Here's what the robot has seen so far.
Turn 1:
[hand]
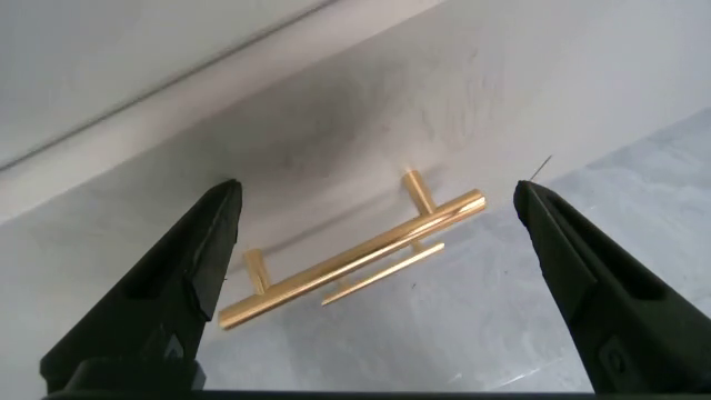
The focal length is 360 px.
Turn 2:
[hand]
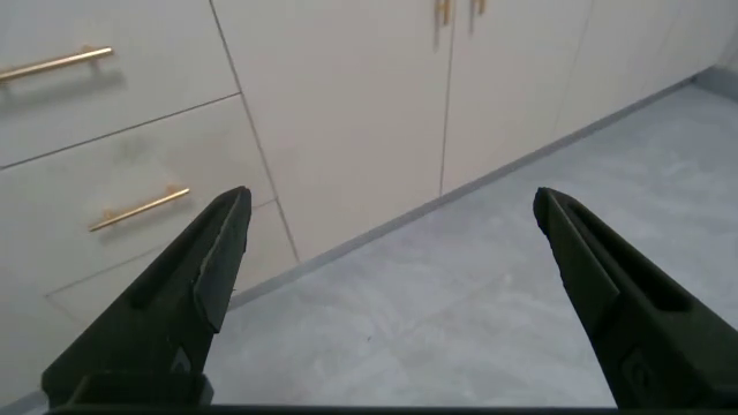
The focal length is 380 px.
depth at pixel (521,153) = 118.8 cm
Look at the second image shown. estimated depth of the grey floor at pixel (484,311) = 95.1 cm
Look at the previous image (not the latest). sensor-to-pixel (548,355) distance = 62.1 cm
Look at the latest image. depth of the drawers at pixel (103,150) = 53.6 cm
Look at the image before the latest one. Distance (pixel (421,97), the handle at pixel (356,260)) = 9.4 cm
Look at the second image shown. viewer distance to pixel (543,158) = 126.6 cm
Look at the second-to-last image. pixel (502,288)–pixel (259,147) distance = 61.1 cm
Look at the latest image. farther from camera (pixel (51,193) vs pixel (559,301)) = pixel (559,301)
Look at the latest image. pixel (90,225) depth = 59.5 cm
